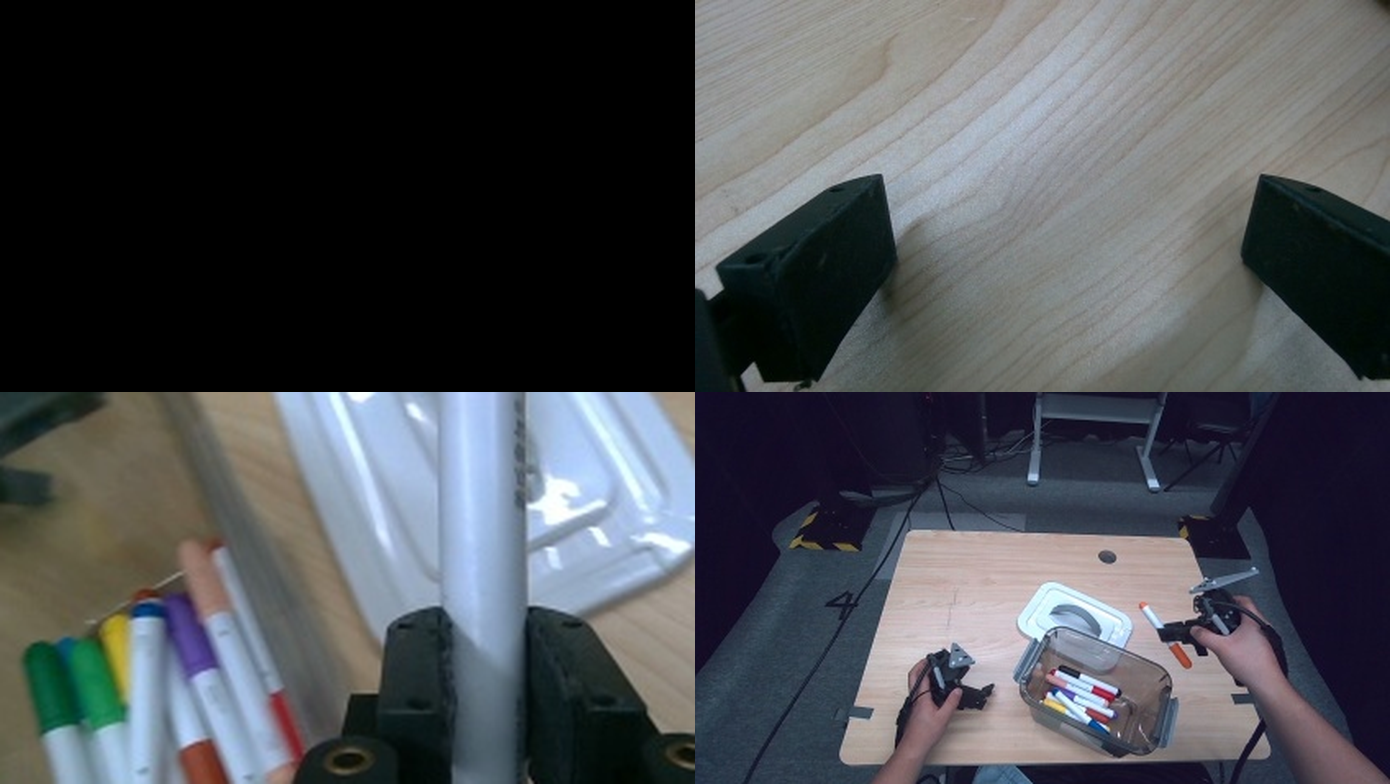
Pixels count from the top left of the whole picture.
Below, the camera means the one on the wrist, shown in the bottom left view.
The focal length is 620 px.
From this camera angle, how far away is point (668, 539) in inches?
10.03

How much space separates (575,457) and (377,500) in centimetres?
9.8

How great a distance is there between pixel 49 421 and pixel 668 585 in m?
0.262

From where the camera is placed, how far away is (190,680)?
293 millimetres

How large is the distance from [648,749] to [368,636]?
22.8 cm

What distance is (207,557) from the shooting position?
31.6 cm

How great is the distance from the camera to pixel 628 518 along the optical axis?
26.6cm

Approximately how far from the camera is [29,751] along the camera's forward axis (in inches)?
12.93

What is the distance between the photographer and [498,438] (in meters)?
0.106

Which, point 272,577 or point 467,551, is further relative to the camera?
point 272,577

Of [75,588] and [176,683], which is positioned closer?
[176,683]

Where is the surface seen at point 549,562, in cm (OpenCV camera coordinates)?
(9.3, -1.2, 27.2)

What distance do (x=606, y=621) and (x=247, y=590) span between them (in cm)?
16.7

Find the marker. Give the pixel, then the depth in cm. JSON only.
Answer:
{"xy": [481, 559], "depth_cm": 10.3}

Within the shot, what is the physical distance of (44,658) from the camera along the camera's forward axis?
0.305 metres

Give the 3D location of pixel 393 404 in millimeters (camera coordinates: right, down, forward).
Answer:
(26, -96, 326)

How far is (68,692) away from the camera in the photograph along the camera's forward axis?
30.0 cm
